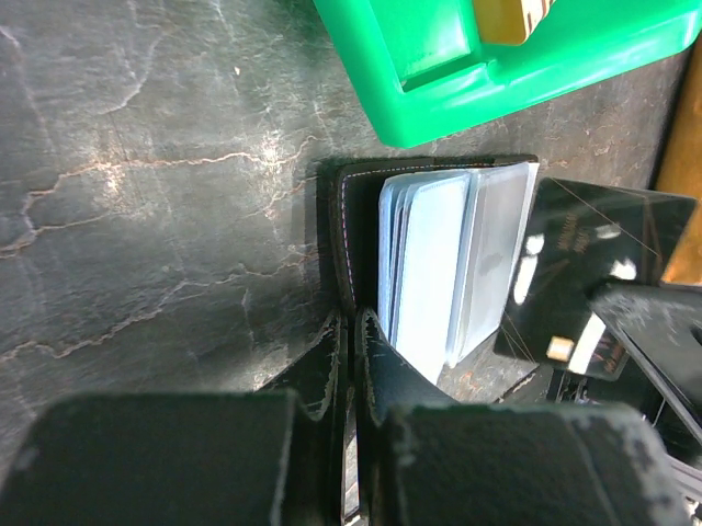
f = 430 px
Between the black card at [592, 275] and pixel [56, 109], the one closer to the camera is pixel [56, 109].
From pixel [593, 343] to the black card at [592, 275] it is 3 centimetres.
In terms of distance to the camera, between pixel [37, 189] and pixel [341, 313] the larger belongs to pixel [341, 313].
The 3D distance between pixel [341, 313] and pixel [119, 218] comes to 7 centimetres.
